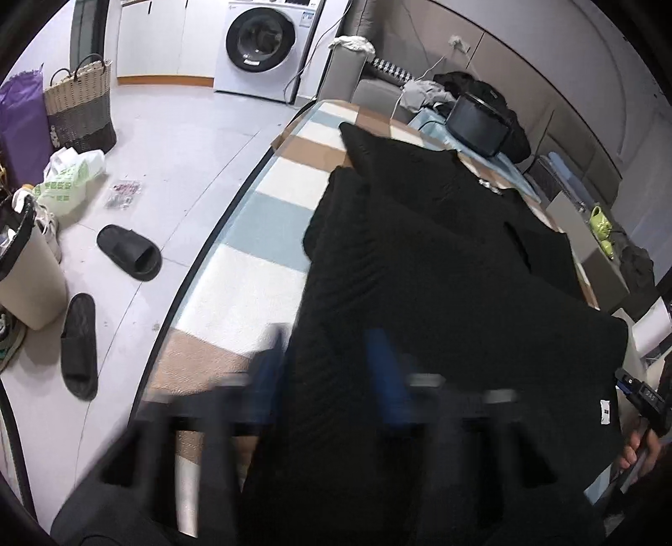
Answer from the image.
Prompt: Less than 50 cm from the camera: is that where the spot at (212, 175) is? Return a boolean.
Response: false

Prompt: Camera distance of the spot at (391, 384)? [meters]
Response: about 0.074 m

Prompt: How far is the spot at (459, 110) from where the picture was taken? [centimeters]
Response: about 97.6 cm

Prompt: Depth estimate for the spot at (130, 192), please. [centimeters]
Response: about 81.8 cm

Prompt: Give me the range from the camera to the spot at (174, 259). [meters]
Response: about 0.721 m

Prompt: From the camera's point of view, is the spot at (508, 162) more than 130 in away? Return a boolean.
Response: false

